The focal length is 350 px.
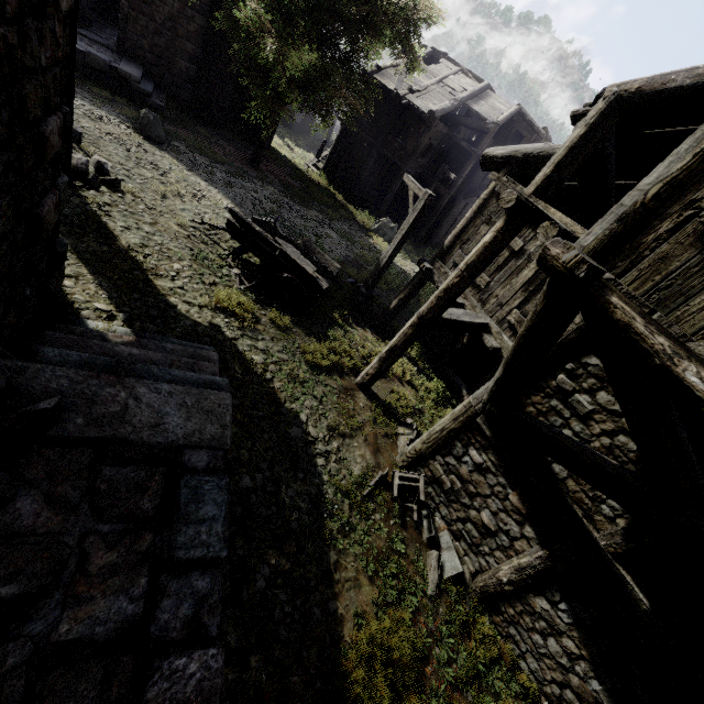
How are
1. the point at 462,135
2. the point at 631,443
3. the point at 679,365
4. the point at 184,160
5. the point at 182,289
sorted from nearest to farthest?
the point at 679,365
the point at 631,443
the point at 182,289
the point at 184,160
the point at 462,135

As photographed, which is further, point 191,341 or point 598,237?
point 191,341

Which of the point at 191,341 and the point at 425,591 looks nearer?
the point at 425,591

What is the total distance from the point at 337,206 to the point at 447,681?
21.2m

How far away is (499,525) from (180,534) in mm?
5140

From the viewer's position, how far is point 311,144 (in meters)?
32.8

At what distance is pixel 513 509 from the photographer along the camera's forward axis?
5.88 m

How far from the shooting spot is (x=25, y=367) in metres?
3.55

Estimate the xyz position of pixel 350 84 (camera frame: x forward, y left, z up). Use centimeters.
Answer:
(1465, 7, 1115)

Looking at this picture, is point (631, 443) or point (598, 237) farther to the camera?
point (631, 443)

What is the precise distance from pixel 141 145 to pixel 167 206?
4468 millimetres

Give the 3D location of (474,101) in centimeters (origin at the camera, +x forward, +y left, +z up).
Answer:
(2116, -737, 1504)

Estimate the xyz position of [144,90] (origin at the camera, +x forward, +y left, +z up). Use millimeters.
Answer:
(16062, 9462, 11921)

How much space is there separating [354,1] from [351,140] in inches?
448

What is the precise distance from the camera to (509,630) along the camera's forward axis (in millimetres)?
5836

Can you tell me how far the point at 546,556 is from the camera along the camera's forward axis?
536cm

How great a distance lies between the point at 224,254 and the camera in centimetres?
1002

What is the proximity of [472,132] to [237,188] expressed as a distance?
1938 centimetres

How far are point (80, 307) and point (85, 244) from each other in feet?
6.75

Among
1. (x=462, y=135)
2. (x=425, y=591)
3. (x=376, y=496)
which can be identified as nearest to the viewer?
(x=425, y=591)

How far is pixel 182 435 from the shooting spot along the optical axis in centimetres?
390

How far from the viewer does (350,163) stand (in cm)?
2294

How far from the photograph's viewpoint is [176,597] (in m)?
2.96
